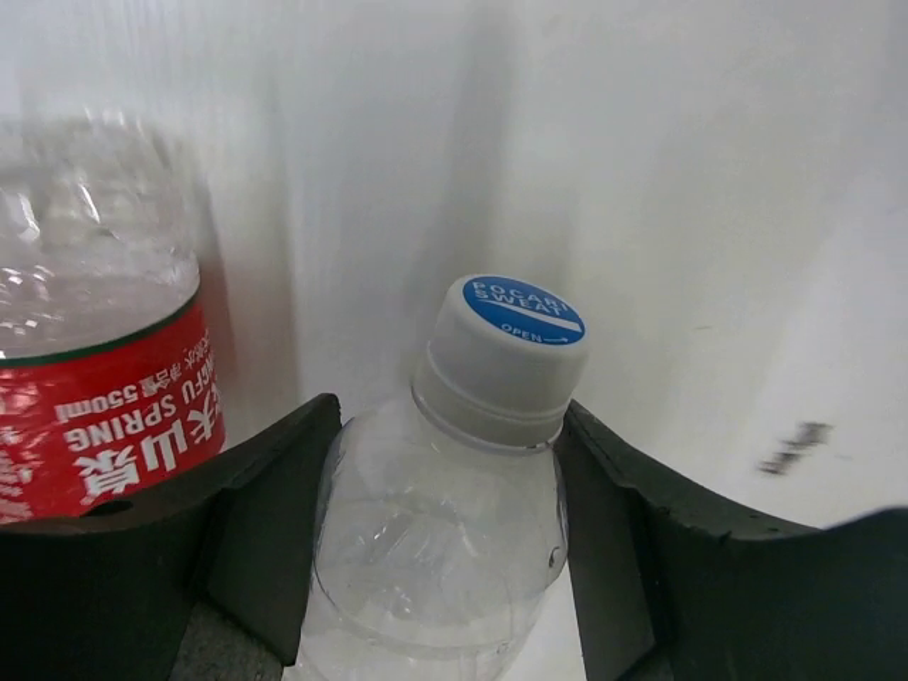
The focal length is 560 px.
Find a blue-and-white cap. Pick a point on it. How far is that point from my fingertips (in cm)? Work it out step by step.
Where the fingertips would meet: at (444, 408), depth ≈ 14.9 cm
Blue-and-white cap: at (500, 369), depth ≈ 10.1 cm
Forward = object depth − fingertip depth = 10.1 − 14.9 = -4.8 cm
Right of the fingertips ≈ 1.2 cm
Down from the fingertips ≈ -1.3 cm
Straight-line distance = √(forward² + right² + down²) = √((-4.8)² + 1.2² + (-1.3)²) = 5.1 cm
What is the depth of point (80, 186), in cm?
15.5
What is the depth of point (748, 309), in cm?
18.6
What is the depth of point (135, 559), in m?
0.060
